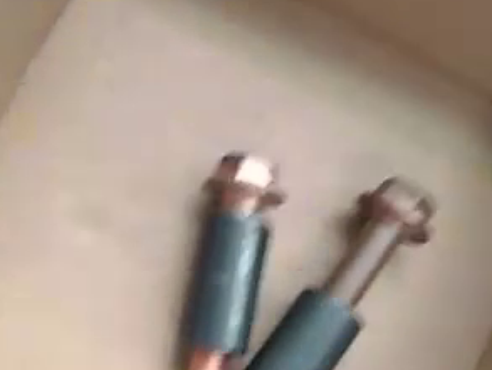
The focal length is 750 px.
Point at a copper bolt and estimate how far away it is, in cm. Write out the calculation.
Location: (397, 212)
Edge pixels: (329, 276), (424, 190)
Apparent size = √((424 - 329)² + (276 - 190)²) = 128 px
Actual size ≈ 3.1 cm
Depth = focal length × actual size / apparent size = 750 × 3.1 / 128 = 18.2 cm
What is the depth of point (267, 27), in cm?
20.5
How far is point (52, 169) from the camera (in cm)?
19.7
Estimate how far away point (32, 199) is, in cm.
19.6
